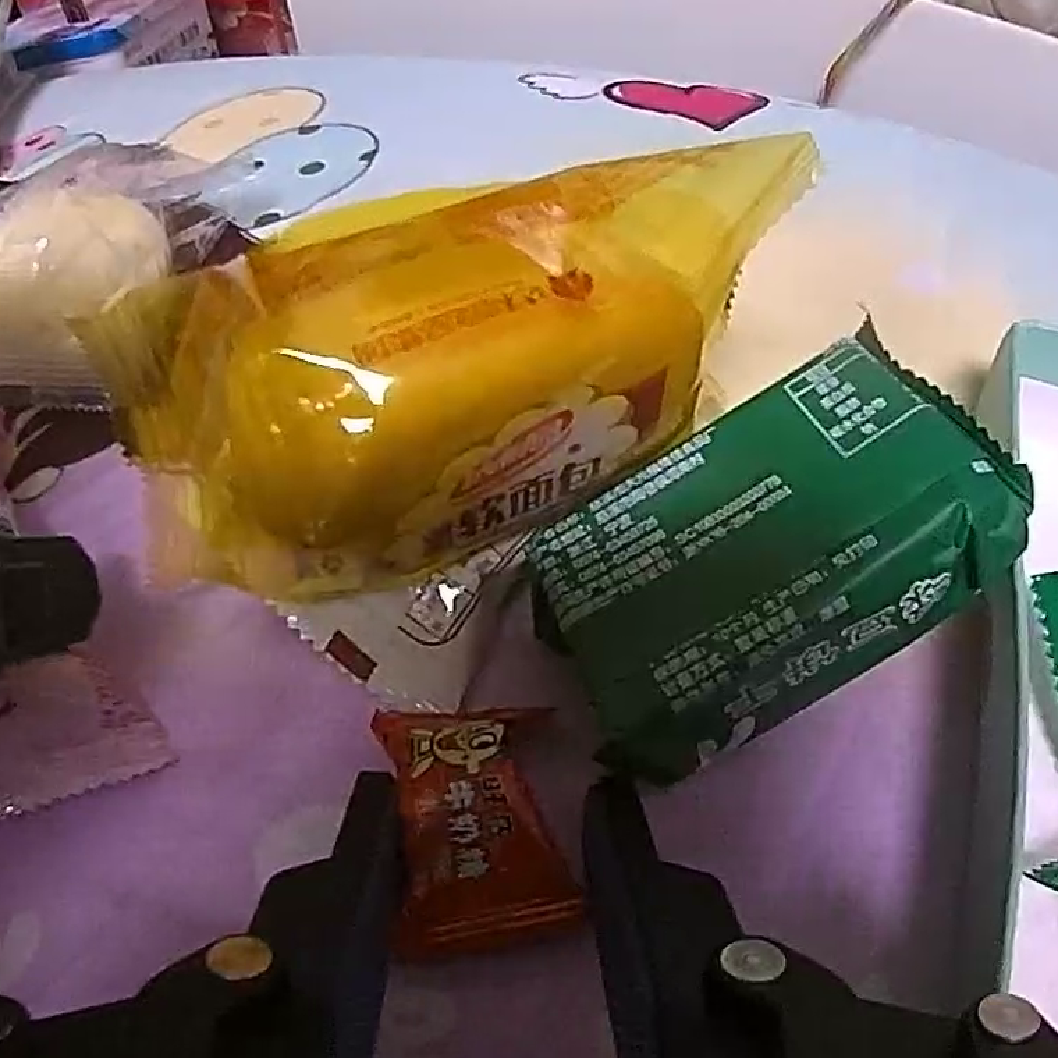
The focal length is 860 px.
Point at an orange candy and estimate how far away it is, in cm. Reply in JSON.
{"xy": [482, 835], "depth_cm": 11.6}
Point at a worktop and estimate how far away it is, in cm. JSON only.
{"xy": [219, 706], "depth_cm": 14.4}
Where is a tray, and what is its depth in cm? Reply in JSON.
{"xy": [1014, 564], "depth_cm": 11.5}
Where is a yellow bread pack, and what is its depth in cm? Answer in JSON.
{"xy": [471, 411], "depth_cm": 10.7}
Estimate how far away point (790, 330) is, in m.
0.188
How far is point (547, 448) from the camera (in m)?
0.120
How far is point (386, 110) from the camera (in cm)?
26.6
